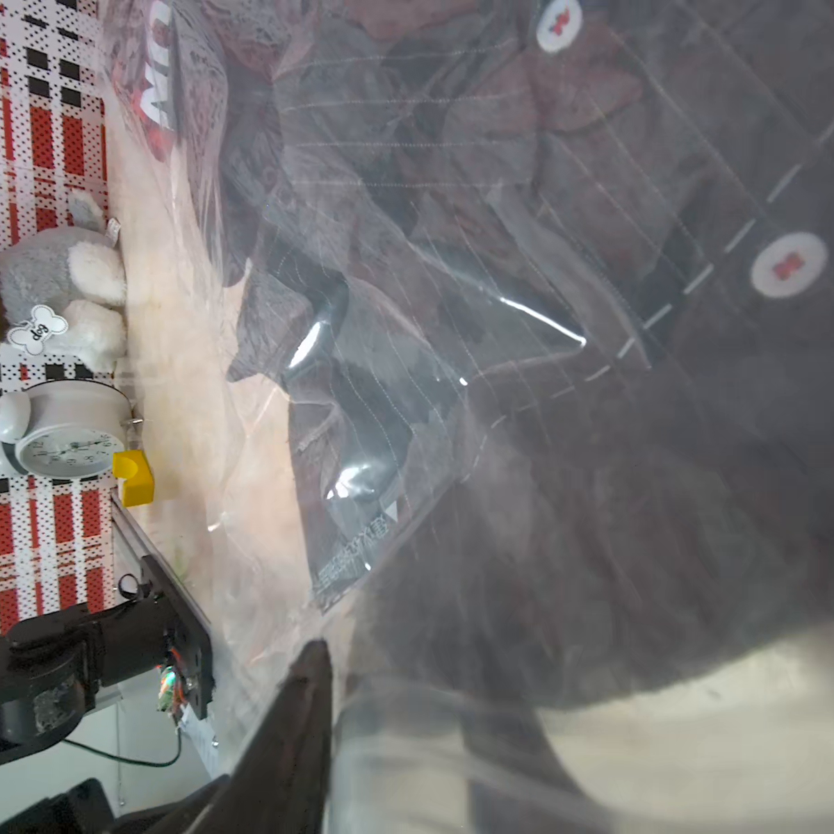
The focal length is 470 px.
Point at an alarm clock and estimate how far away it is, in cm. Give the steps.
Position in the image: (58, 424)
Edge pixels: (44, 382), (44, 476)
Apparent size = 476 - 382 = 94 px
Real size ~ 9.5 cm
Distance = focal length * real size / apparent size = 470 * 9.5 / 94 = 47.5 cm
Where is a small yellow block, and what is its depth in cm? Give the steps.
Position in the image: (133, 470)
Edge pixels: (126, 450), (141, 504)
Apparent size = sqrt((141 - 126)**2 + (504 - 450)**2) = 56 px
Real size ~ 6.0 cm
Distance = focal length * real size / apparent size = 470 * 6.0 / 56 = 50.4 cm
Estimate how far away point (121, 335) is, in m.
0.572
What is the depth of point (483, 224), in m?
0.123
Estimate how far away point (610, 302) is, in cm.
10.5
